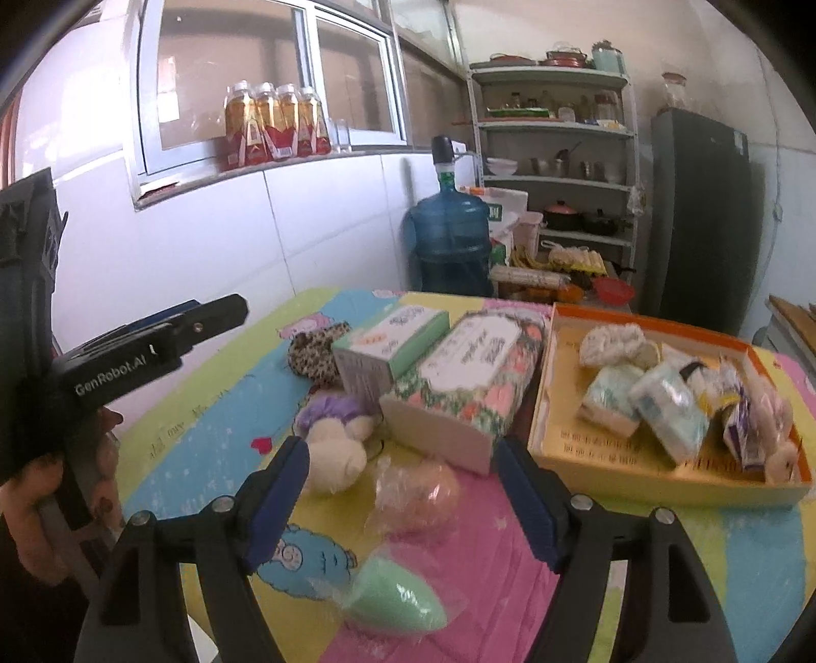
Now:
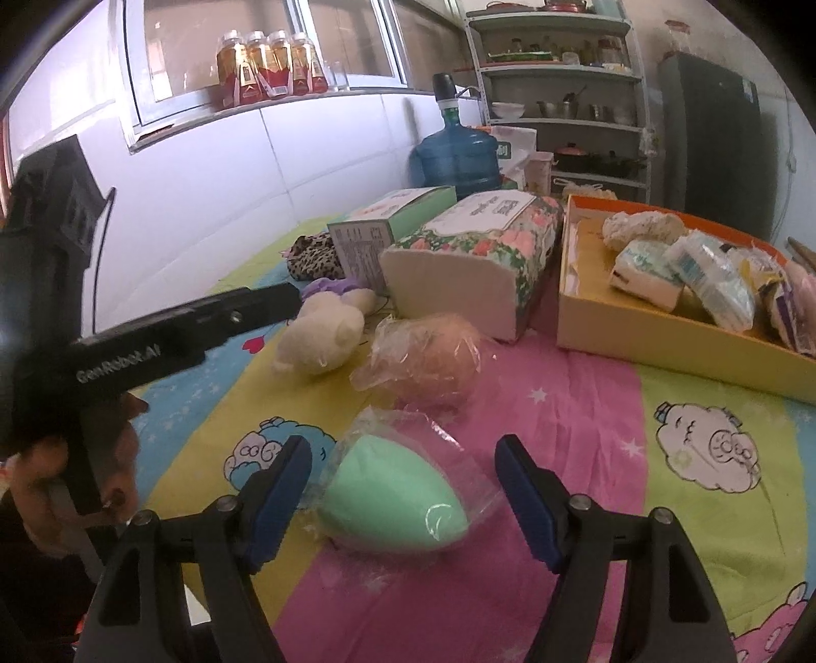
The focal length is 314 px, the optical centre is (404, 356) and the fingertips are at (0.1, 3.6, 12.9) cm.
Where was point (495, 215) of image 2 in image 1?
[482, 365]
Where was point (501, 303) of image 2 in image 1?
[479, 455]
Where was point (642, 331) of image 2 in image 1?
[592, 477]
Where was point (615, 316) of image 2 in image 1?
[571, 468]
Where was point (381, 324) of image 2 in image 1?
[380, 463]
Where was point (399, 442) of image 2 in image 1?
[397, 563]
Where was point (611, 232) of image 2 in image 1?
[586, 356]
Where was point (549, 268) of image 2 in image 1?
[526, 396]
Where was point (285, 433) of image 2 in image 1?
[301, 538]
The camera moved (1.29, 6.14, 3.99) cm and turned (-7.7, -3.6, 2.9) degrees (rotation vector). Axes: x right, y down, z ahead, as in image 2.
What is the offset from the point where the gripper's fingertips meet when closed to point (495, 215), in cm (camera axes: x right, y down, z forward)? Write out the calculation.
In image 1: (482, 365)
Lens distortion: too large to triangulate
Depth by eye ≈ 17.6 cm
Right of the camera ≈ 5.7 cm
Down from the camera ≈ -8.8 cm
From the fingertips = (right, down, depth) - fingertips = (5.7, -8.8, 17.6) - (0.1, 3.6, 12.9) = (5.6, -12.4, 4.7) cm
Would closing now pinch that exact spot? no
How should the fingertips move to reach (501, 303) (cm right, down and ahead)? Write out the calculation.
In image 1: (479, 455)
Lens distortion: too large to triangulate
Depth by eye ≈ 15.6 cm
Right of the camera ≈ 5.0 cm
Down from the camera ≈ -2.7 cm
From the fingertips = (right, down, depth) - fingertips = (5.0, -2.7, 15.6) - (0.1, 3.6, 12.9) = (4.9, -6.3, 2.7) cm
Would closing now pinch that exact spot? no
